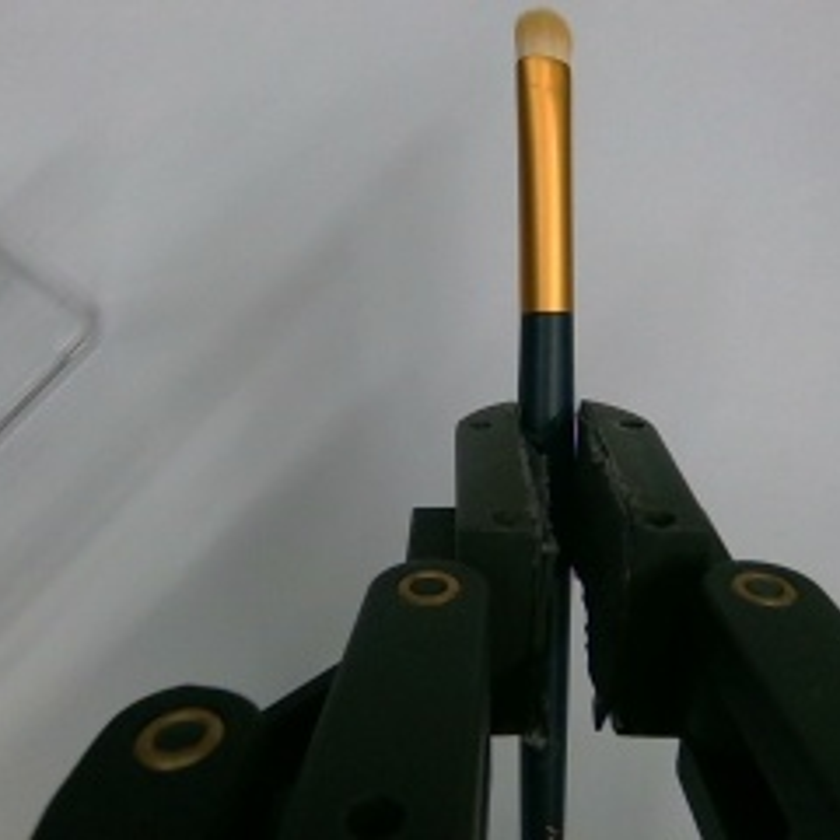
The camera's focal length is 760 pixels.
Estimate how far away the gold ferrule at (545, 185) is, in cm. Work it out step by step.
Real span ~ 3.0 cm
Endpoints: (542, 57), (548, 309)
Apparent span = sqrt((548 - 542)**2 + (309 - 57)**2) = 252 px
Distance from the camera = focal length * real span / apparent span = 760 * 3.0 / 252 = 9.0 cm
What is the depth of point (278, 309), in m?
0.174
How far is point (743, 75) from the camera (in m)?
0.195
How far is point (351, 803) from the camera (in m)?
0.048
